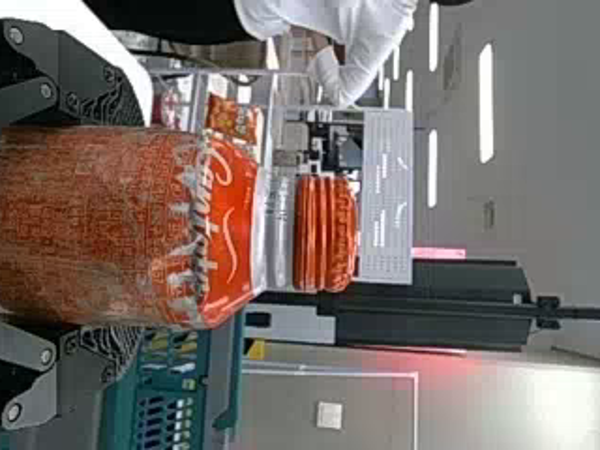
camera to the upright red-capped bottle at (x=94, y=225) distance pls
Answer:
11.9 centimeters
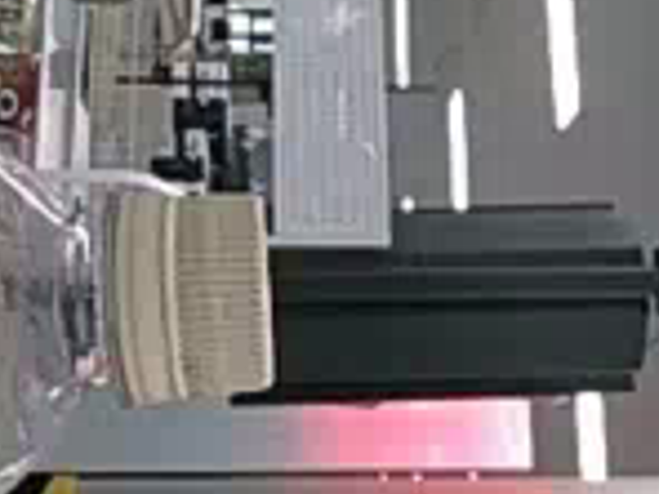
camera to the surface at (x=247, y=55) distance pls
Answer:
892.3 centimeters
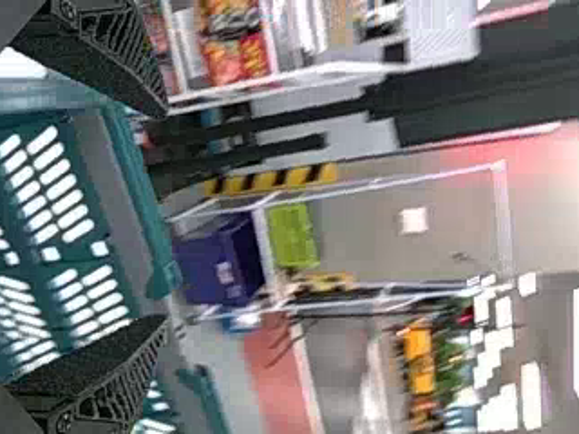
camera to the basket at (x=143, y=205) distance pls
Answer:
32.3 centimeters
